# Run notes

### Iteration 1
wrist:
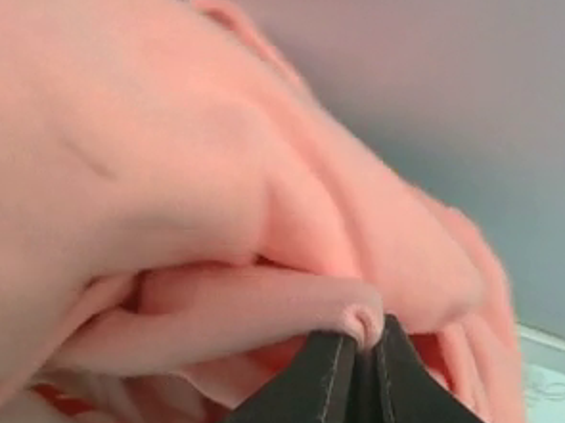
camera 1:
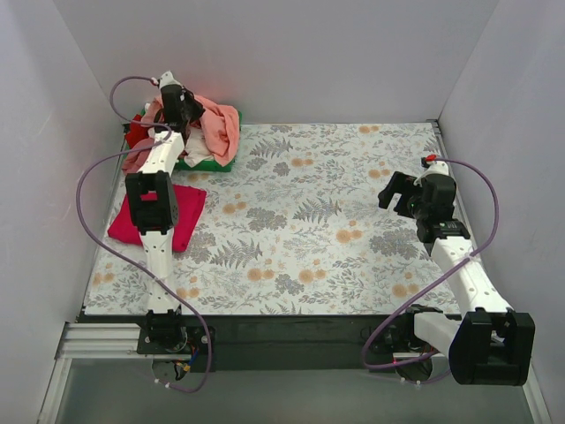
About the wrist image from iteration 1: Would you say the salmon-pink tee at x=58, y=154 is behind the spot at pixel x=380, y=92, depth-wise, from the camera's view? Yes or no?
no

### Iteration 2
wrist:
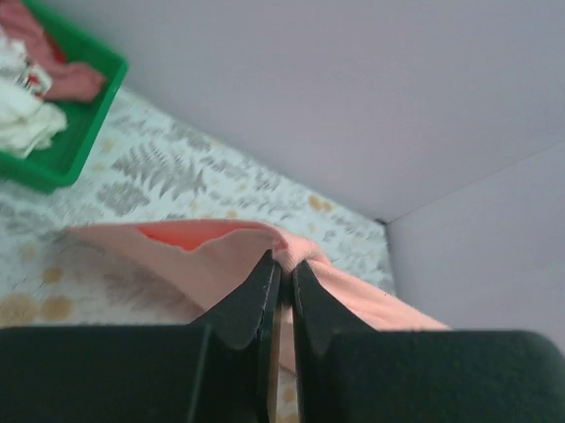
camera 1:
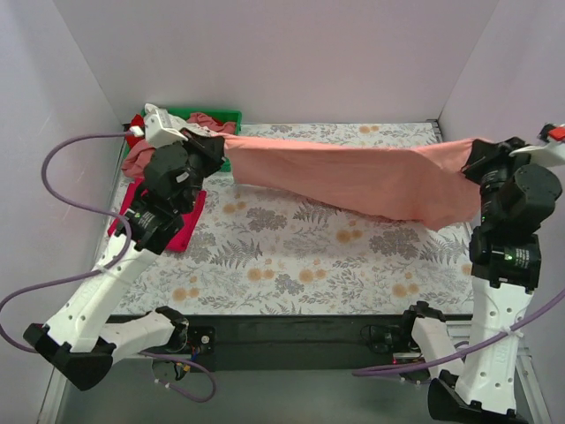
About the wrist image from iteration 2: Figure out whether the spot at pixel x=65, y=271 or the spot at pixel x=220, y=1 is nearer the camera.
The spot at pixel x=65, y=271 is closer.
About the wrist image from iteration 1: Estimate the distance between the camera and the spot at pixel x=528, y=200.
Estimated at 27.3 cm.
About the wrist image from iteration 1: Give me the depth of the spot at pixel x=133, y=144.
About 15.9 cm.
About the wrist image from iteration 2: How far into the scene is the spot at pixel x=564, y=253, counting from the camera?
69.8 cm.
